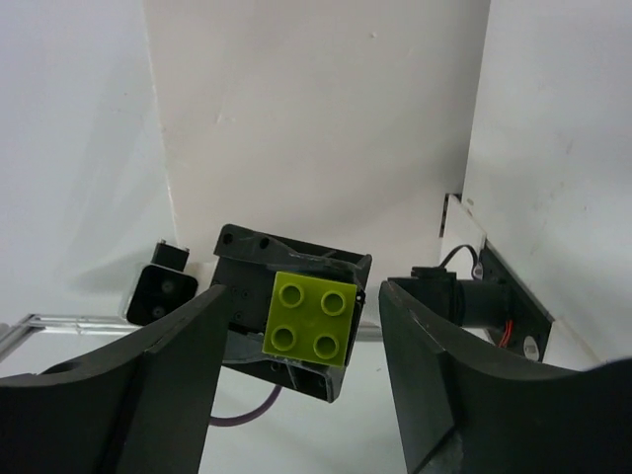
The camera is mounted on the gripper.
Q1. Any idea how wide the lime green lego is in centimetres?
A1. 3.1 cm.

